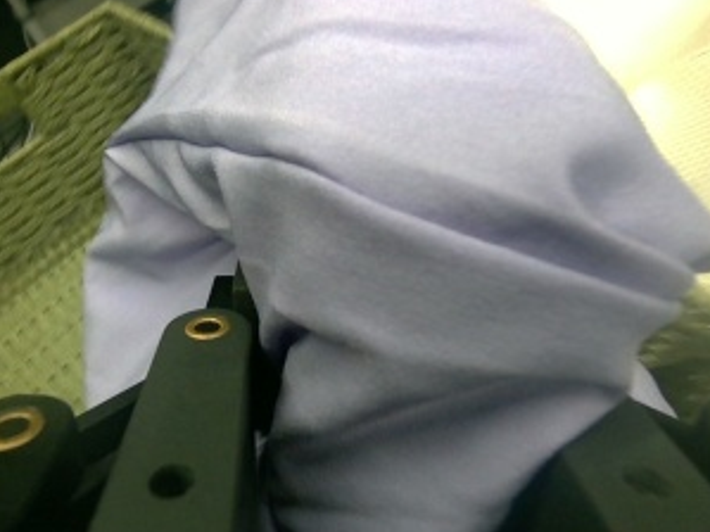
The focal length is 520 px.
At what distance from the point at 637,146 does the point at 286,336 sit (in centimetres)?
5.1

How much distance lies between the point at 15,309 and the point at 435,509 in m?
0.359

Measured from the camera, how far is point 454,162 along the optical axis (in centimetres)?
6.2

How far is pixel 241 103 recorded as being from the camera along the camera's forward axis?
0.240ft

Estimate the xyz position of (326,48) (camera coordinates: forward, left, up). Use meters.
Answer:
(0.072, 0.004, 0.030)

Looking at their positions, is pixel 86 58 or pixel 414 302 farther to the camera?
pixel 86 58

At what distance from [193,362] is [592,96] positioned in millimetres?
61

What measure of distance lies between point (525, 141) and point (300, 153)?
0.027 m

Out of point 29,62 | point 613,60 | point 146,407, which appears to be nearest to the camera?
point 146,407

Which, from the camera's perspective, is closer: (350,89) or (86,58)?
(350,89)

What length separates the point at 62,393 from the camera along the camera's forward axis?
28.9 cm

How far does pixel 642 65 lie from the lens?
36.3cm

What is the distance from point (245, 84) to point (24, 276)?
35.1 cm

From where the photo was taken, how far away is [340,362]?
66 millimetres

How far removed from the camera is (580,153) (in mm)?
63

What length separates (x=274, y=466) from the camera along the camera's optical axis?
7.5 centimetres

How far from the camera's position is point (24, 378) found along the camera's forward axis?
299mm

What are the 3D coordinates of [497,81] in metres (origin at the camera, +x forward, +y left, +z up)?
(0.066, -0.018, 0.023)

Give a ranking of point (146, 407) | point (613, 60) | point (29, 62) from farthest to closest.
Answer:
point (613, 60) → point (29, 62) → point (146, 407)

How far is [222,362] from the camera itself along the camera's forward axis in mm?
69

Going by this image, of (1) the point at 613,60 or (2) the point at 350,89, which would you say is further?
(1) the point at 613,60

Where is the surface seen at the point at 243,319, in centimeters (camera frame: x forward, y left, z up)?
(7.8, 1.7, -0.8)

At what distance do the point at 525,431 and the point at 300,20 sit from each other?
0.064 metres
